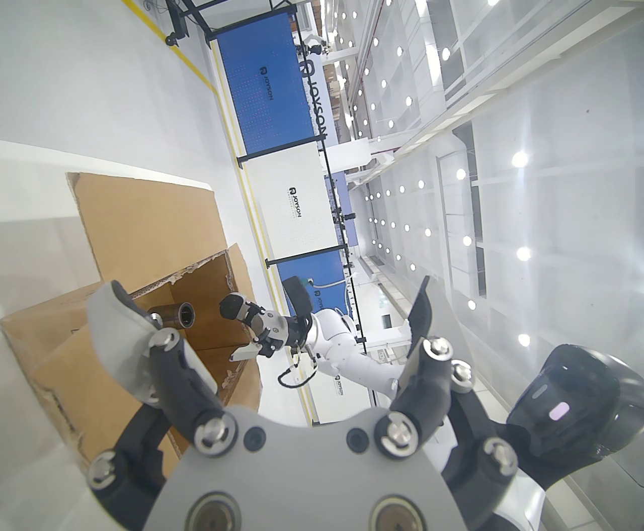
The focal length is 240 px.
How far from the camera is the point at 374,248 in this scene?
781.2 centimetres

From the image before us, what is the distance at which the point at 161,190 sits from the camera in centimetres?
29.5

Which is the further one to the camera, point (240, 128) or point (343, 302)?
point (343, 302)

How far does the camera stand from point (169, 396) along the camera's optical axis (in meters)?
0.07

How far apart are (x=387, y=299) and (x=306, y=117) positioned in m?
5.30

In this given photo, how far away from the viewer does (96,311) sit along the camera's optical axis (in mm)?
81

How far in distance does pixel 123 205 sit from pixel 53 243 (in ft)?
0.60

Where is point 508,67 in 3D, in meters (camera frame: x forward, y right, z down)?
(2.958, 2.720, -2.741)

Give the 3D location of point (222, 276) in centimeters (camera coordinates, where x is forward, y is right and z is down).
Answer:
(51.1, -18.2, 1.5)

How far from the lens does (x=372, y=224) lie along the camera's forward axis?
762.6cm

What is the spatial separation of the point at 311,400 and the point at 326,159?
11.575ft

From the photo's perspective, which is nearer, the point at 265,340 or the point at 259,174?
the point at 265,340

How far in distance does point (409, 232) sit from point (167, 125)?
6679 millimetres

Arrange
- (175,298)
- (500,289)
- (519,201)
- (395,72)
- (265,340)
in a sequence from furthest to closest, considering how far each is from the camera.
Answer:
1. (395,72)
2. (500,289)
3. (519,201)
4. (175,298)
5. (265,340)

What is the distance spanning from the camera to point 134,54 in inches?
56.21

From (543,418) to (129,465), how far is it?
62.5 cm

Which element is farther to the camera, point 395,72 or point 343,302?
point 395,72

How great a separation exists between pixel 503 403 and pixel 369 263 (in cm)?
461.9

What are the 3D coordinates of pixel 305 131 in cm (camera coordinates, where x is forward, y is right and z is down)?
(291.2, -2.5, -169.2)

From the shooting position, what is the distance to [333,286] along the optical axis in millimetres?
3447

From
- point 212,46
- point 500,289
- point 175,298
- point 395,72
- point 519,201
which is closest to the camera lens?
point 175,298

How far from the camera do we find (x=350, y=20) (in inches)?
232.77

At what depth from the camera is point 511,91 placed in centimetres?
345.8
